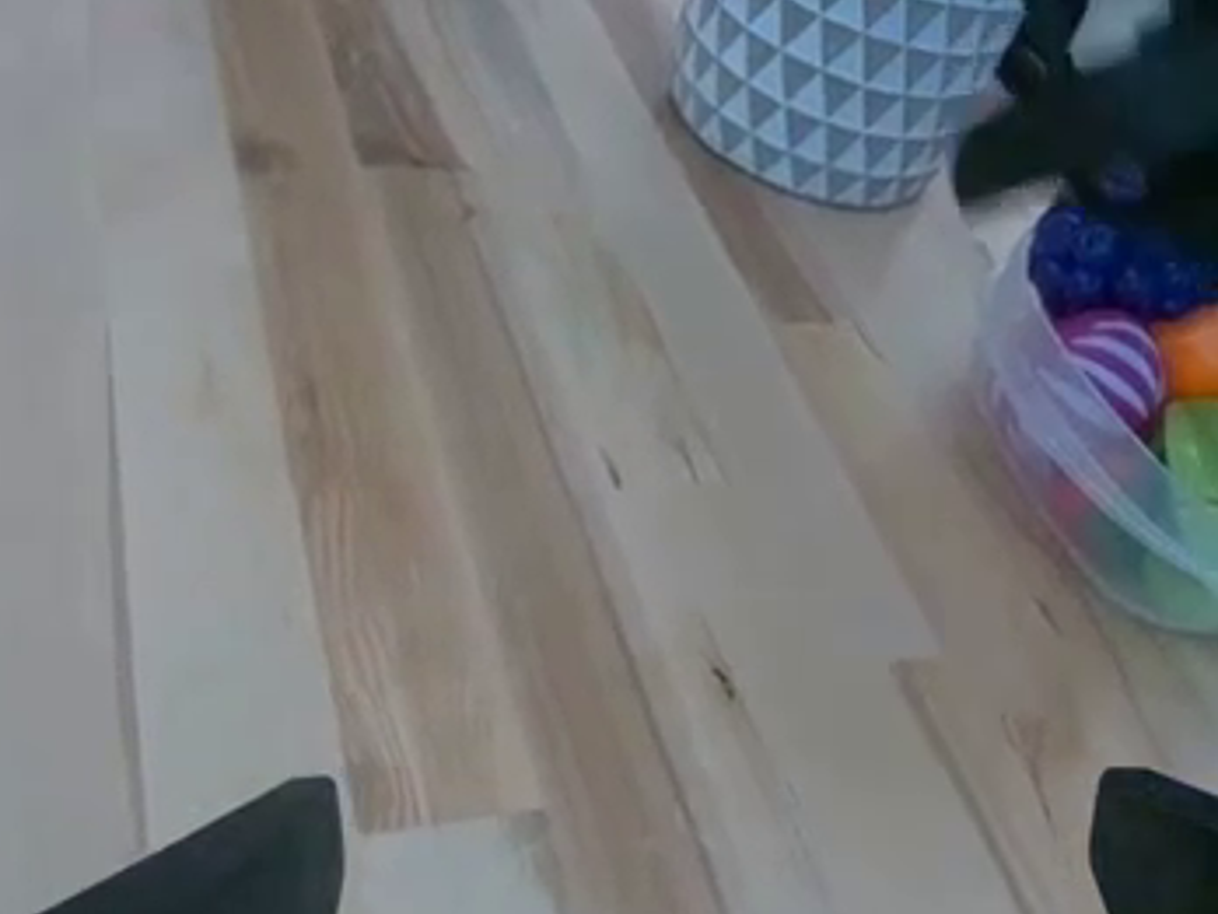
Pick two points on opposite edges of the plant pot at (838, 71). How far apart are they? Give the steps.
Physical size ≈ 12.7 cm
Opposite edges: (673, 96), (988, 96)
Size in pixels = 988 - 673 = 315 px
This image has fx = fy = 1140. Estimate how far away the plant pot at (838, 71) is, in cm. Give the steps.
Distance = focal length × physical size / size in pixels = 1140 × 12.7 / 315 = 46.0 cm
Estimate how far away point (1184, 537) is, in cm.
32.9
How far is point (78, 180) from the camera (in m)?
0.364
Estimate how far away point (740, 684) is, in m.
0.306
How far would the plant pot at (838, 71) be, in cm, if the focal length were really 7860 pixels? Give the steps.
Distance = focal length × physical size / size in pixels = 7860 × 12.7 / 315 = 316.9 cm
